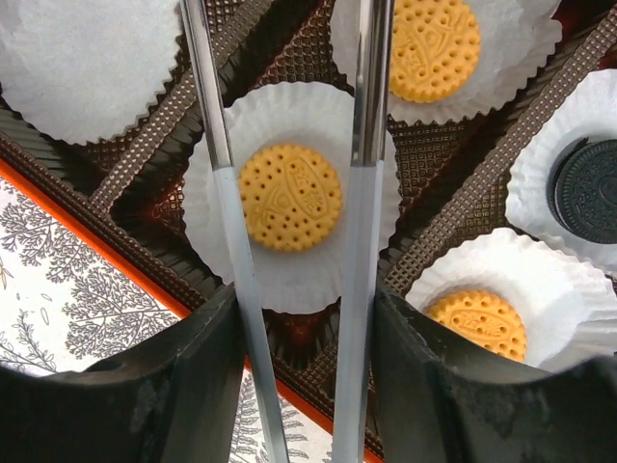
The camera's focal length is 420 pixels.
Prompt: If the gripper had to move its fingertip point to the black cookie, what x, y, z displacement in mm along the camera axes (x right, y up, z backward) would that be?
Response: (131, 42, -30)

